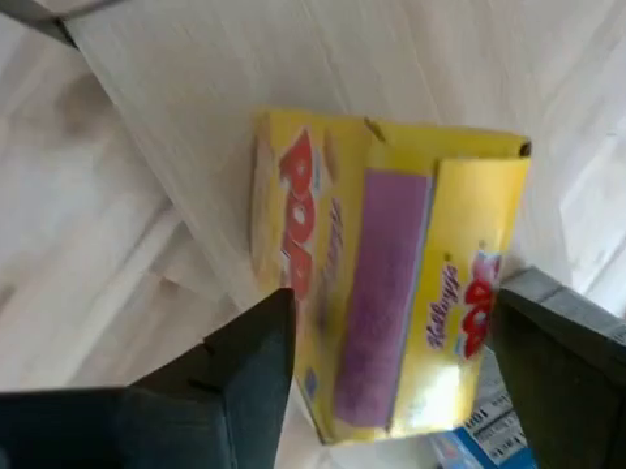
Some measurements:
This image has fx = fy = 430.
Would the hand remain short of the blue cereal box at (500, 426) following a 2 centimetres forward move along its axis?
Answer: Yep.
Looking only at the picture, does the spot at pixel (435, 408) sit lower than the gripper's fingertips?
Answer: Yep.
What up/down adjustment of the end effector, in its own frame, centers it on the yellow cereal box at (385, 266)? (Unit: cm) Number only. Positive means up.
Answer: 2.1
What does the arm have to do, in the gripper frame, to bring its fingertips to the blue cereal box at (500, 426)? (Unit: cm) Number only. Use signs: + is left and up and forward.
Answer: (-4.9, -7.7, 3.9)
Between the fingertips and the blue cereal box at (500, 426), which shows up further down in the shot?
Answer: The blue cereal box at (500, 426).
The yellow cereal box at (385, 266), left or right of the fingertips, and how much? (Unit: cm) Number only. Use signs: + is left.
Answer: 0.4
